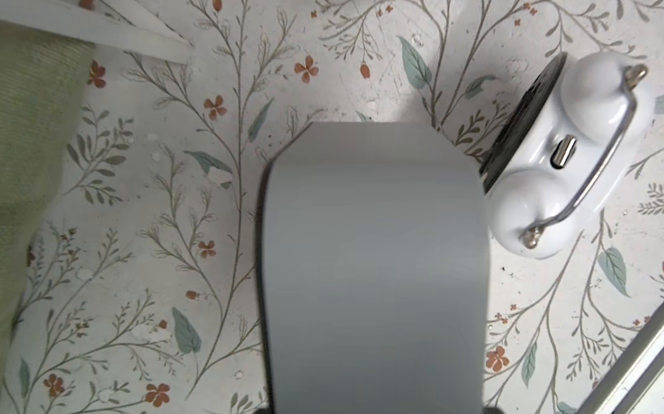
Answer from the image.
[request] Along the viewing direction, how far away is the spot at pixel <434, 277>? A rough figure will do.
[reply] 3 inches
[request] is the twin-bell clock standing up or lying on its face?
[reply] it looks like it's standing up, since we're looking down at its bells and handle.
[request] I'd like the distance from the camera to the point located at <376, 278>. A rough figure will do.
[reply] 3 inches
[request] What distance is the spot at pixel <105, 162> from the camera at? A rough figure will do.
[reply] 11 inches
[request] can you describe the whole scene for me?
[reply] it's a close view looking down on a pale surface covered in a floral pattern, with thin brown stems, green leaves and small reddish flowers. a smooth grey piece with a rounded shape comes up from the bottom edge in the middle, and a white twin-bell alarm clock with a metal handle is to its right. there's some green fabric at the left edge and white bars in a couple of the corners.
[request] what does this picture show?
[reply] a white twin-bell alarm clock on a floral-patterned surface, seen from above, next to a smooth grey piece that fills the middle of the view.
